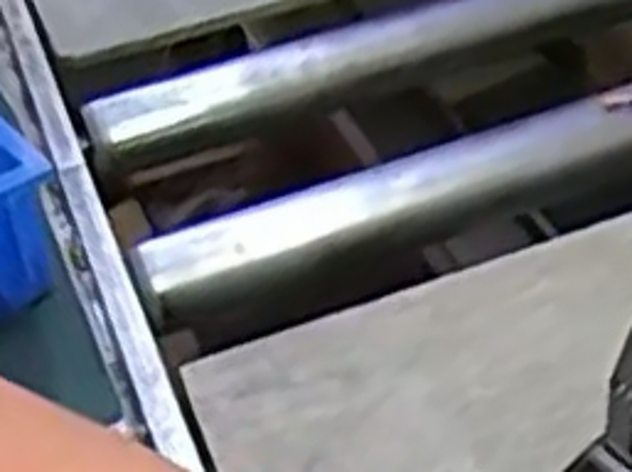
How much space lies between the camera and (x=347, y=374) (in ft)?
2.066

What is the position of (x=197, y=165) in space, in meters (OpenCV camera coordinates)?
(-0.075, -0.045, 0.912)

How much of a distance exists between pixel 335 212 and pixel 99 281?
0.434 ft

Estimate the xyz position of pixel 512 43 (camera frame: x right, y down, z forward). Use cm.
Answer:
(12.9, -12.6, 92.2)

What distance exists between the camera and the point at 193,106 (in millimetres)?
872

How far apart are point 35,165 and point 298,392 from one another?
0.150 meters

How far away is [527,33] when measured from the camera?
0.921 m

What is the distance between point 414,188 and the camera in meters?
0.761

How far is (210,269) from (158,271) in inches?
1.04

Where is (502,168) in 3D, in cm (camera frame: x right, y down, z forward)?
(10.1, -3.7, 77.0)

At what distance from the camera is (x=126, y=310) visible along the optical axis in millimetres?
685

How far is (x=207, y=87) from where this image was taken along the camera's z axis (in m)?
0.864

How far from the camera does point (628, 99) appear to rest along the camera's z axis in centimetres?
78.1

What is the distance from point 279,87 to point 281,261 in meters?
0.163

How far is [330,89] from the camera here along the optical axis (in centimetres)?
89.6

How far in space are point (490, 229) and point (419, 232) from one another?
0.047 m

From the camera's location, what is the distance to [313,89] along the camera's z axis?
34.92 inches
